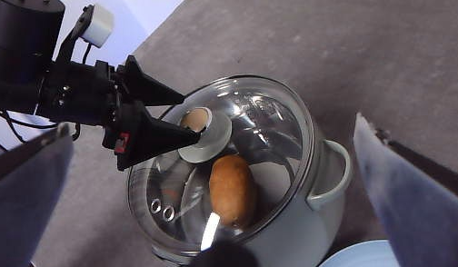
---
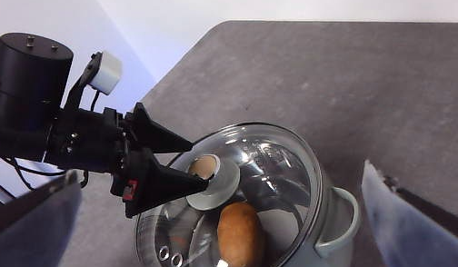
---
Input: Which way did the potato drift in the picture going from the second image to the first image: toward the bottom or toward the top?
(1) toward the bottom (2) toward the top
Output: (2) toward the top
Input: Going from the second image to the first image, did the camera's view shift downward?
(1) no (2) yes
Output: (2) yes
